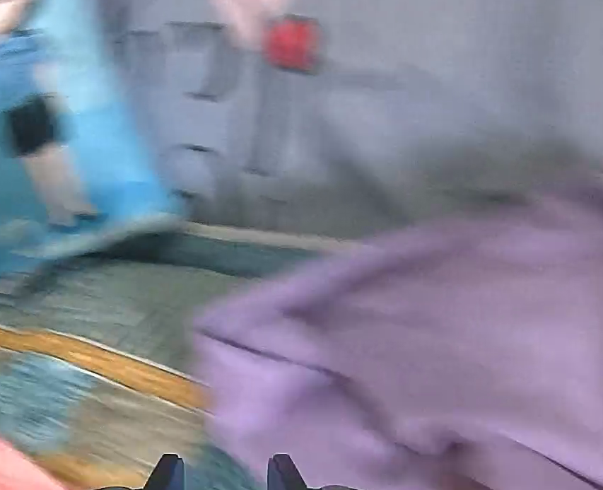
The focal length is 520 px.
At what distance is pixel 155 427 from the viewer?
11.47 inches

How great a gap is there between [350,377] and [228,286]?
0.19 meters

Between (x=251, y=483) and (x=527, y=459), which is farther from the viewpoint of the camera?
(x=251, y=483)

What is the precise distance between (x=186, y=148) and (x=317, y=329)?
27.7 cm

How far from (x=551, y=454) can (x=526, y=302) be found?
0.08m

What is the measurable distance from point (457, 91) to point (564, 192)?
0.439 ft

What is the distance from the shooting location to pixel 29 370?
0.33 m

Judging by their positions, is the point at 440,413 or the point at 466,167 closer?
the point at 440,413

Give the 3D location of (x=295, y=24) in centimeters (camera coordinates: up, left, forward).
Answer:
(18.8, 0.0, 42.0)

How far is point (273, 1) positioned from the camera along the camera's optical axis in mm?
420

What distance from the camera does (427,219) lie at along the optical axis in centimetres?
42.8

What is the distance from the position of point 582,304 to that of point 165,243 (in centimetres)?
35.5

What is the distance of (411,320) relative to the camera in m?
0.24

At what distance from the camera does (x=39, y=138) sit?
0.37 meters

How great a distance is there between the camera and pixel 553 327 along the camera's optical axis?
22.1 centimetres

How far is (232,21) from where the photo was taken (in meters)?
0.43

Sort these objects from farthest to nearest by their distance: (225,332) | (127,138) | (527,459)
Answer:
(127,138) → (225,332) → (527,459)

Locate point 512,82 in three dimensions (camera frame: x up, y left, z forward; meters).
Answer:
(0.134, -0.168, 0.383)

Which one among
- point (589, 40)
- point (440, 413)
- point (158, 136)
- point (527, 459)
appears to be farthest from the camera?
point (158, 136)

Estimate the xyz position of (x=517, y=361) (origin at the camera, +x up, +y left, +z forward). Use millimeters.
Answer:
(-46, -94, 209)

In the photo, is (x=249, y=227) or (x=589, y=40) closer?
(x=589, y=40)

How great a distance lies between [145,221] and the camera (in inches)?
17.35

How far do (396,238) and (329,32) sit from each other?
212mm
